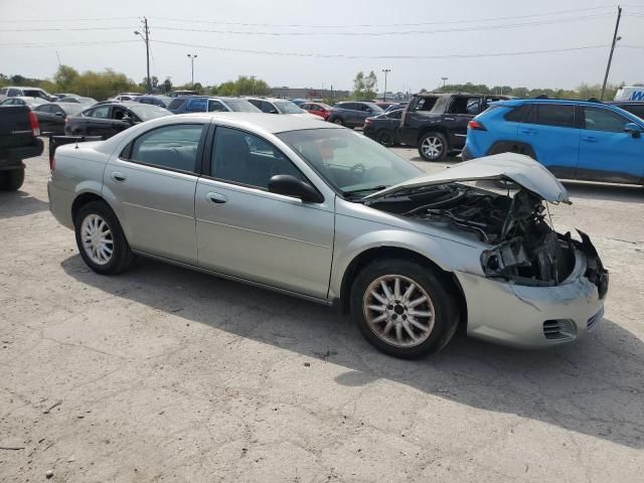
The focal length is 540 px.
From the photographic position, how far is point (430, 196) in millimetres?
4031

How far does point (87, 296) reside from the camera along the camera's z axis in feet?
15.4

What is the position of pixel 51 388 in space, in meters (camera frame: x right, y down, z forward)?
(-1.65, 0.90, 3.28)

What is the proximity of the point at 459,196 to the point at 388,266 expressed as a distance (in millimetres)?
929

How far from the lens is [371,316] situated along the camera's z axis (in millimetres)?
3752

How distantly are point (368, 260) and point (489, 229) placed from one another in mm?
865

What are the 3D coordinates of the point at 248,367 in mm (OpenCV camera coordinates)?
(-492, 841, 3582)

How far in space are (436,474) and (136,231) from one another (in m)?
3.33

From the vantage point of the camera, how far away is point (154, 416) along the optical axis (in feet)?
9.95

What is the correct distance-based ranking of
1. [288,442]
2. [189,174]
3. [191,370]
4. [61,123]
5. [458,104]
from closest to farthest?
[288,442], [191,370], [189,174], [458,104], [61,123]

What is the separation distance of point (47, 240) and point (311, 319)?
3.80m

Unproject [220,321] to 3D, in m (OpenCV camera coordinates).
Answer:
(-0.80, 0.64, 4.28)

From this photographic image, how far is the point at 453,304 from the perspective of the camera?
347 centimetres

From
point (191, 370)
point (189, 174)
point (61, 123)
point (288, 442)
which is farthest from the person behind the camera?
point (61, 123)

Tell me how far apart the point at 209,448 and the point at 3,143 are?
7.45m

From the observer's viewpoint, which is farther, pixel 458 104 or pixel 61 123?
pixel 61 123

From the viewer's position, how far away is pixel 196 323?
4238mm

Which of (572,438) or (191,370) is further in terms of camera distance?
(191,370)

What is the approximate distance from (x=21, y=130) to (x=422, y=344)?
306 inches

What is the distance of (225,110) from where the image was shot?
1574cm

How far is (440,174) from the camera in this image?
3826 mm

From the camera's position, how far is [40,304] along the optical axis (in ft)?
14.8

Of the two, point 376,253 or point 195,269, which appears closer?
point 376,253
